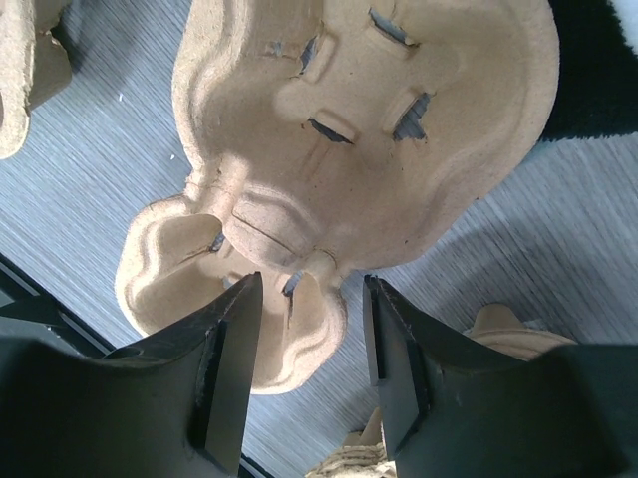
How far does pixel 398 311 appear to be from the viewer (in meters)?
0.10

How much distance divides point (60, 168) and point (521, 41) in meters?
0.23

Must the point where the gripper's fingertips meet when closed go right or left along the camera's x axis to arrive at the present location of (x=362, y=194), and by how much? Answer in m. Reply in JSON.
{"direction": "right", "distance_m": 0.019}

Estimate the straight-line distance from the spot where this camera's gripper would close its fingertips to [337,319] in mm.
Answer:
20

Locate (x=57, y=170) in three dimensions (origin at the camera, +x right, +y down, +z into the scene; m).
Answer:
(-0.147, -0.038, 0.215)

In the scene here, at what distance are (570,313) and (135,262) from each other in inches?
8.01

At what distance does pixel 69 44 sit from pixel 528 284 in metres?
0.24

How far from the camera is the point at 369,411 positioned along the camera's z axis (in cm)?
26.2

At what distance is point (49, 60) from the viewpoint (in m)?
0.15

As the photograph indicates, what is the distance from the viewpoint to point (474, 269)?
184mm

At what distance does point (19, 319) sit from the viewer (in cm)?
29.6

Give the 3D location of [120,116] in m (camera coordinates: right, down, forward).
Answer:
(-0.096, -0.059, 0.186)

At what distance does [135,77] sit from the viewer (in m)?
0.17

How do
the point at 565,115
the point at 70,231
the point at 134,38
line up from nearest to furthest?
1. the point at 565,115
2. the point at 134,38
3. the point at 70,231

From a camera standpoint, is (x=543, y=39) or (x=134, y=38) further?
(x=134, y=38)

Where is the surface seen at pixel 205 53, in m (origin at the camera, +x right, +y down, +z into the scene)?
(-0.035, -0.056, 0.117)

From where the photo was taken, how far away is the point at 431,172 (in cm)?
12.6

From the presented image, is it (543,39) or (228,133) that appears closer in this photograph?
(543,39)

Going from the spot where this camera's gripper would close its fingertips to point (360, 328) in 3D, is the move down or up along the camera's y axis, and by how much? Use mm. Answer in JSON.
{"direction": "down", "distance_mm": 33}

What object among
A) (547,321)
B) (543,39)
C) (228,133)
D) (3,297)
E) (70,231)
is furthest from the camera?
(3,297)

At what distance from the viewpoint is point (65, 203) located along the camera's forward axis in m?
0.23

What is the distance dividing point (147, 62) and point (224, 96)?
6.4cm

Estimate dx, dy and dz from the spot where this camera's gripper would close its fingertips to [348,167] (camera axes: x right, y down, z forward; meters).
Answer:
(0.014, -0.047, 0.011)

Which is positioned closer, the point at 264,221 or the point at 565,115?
the point at 565,115

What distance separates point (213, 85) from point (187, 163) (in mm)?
75

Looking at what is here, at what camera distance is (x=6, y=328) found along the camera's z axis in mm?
320

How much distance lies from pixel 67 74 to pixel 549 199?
0.21 meters
